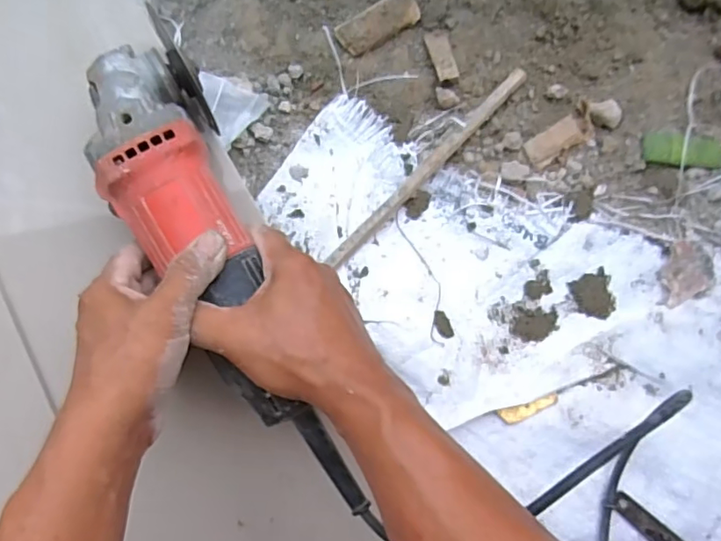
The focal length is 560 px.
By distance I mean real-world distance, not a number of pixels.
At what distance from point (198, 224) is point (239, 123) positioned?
0.16 metres

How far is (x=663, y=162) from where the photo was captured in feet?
1.54

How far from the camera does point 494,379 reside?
444mm

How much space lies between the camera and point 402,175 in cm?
47.2

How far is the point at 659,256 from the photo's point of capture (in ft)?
1.51

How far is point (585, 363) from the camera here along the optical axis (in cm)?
44.6

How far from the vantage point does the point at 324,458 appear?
349mm

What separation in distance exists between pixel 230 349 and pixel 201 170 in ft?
0.37

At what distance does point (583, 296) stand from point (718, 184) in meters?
0.15

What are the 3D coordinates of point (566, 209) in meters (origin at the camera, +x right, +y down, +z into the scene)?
(0.172, -0.051, 0.467)

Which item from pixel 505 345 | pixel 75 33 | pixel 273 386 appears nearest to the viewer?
pixel 273 386

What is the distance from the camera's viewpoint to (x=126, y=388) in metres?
0.28

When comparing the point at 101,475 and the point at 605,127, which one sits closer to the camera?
the point at 101,475

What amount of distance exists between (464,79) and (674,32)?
19.4 cm

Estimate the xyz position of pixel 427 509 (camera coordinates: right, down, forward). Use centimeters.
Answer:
(3.0, 10.8, 25.3)

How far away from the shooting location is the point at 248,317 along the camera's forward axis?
30.9cm

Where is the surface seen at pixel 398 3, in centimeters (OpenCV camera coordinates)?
(3.2, -22.8, 47.8)

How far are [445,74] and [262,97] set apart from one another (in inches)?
6.13

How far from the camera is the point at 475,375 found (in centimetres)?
44.4

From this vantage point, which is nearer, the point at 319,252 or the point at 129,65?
the point at 129,65

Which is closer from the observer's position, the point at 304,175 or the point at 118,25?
the point at 118,25

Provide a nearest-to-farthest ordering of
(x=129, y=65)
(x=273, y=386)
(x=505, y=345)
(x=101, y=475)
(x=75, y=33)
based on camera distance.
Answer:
1. (x=101, y=475)
2. (x=273, y=386)
3. (x=129, y=65)
4. (x=75, y=33)
5. (x=505, y=345)

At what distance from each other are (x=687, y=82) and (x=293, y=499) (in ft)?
1.57
